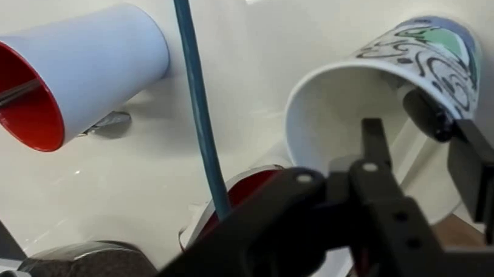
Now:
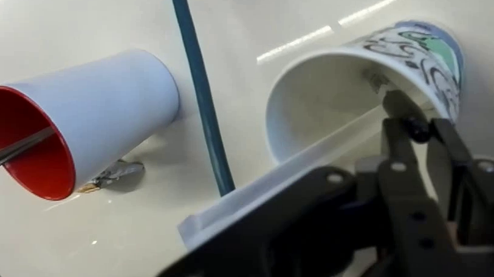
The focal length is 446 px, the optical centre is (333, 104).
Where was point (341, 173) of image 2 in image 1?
on the gripper
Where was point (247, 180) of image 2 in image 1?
[231, 142]
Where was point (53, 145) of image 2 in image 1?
[40, 96]
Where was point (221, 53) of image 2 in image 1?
[213, 19]
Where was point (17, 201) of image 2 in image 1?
[3, 133]
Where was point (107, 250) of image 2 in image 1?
[92, 188]
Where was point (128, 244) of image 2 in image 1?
[112, 185]
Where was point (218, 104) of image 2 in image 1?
[207, 68]
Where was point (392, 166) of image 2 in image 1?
on the gripper
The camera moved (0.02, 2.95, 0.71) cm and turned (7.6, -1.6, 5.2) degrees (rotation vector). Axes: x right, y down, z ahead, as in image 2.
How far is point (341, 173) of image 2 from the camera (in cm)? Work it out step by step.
Match in image 1: it moves with the camera, so can't triangulate
Depth ≈ 12.3 cm
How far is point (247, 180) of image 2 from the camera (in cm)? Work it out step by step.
Match in image 1: (231, 142)
Lens distortion: small
Corrected for the turn = (231, 142) rotated by (-7.6, 1.6, -5.2) degrees = (249, 211)
Shift in y = 211 − 180 = 31 px
Pixels from centre = 211 − 104 = 107 px
Depth = (focal length × move down − pixels from centre × move ahead) / shift = (446 × 2.95 − 107 × 0.71) / 31 = (1315.7 − 75.97) / 31 = 1239.73 / 31 = 40.0 cm
